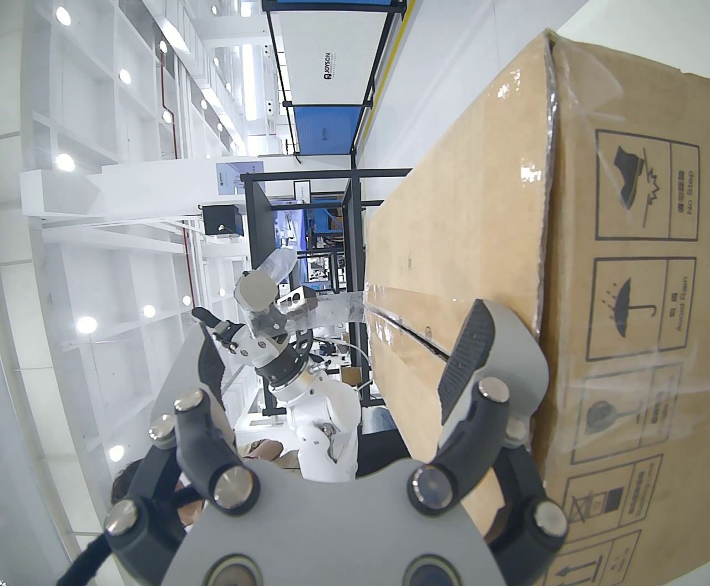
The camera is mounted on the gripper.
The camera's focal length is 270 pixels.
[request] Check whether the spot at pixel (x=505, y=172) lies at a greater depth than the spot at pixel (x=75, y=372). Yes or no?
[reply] no
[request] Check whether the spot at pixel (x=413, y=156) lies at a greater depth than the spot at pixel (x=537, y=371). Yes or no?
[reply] yes
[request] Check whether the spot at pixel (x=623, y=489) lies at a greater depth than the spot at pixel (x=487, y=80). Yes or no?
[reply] no
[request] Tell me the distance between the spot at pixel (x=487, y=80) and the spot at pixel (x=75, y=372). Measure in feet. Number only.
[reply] 14.1
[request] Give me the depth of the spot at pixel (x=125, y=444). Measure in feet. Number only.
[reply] 10.4
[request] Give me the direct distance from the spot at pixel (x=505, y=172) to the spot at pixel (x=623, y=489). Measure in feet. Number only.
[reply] 0.4
